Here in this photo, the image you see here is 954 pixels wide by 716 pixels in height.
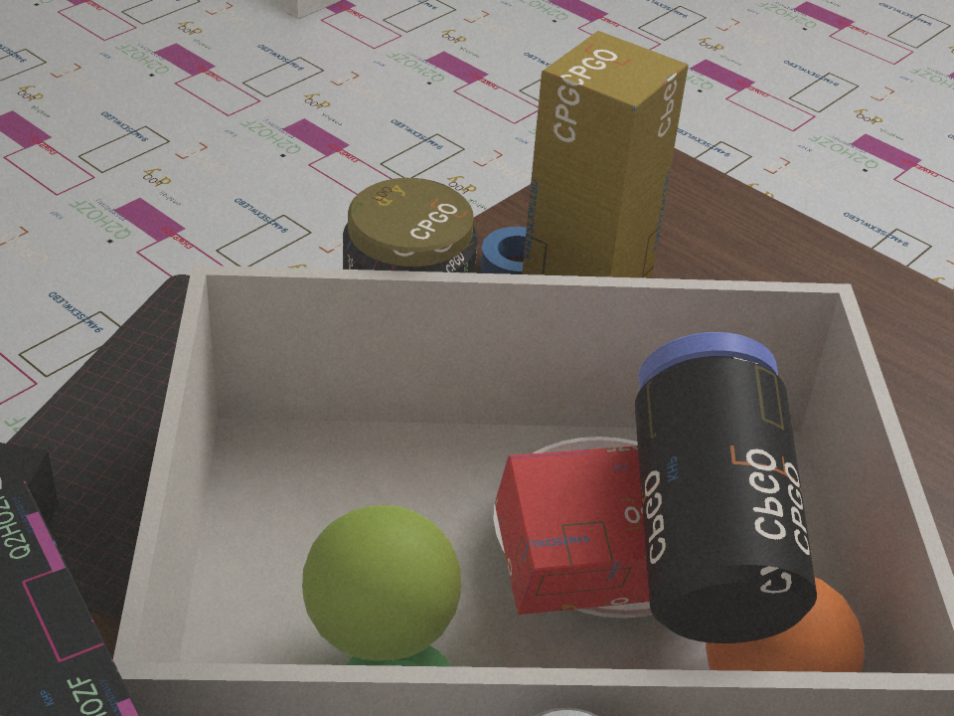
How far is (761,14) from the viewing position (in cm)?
274.6

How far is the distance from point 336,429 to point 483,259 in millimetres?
198

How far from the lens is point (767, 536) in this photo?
673 millimetres

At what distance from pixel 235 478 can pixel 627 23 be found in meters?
1.966

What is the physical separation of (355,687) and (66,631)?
0.479 ft

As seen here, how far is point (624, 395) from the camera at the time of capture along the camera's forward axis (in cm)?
93.5

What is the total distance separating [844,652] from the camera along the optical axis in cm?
74.0

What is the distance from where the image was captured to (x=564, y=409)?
0.942 metres

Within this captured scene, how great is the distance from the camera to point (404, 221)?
35.08 inches

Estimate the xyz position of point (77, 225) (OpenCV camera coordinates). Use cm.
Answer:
(-58.6, -19.4, 212.9)

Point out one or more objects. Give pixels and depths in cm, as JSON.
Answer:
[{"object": "jar", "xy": [720, 491], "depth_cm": 68.5}]

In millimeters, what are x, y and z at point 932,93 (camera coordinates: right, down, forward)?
(801, -464, 2557)

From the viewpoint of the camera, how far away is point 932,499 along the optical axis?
925 mm

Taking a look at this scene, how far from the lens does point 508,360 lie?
0.913 m

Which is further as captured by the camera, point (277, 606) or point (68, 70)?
point (68, 70)

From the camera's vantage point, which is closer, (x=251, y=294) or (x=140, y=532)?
(x=140, y=532)

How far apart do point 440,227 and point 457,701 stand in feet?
1.076

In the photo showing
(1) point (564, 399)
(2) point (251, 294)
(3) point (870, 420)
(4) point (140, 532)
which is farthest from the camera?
(1) point (564, 399)
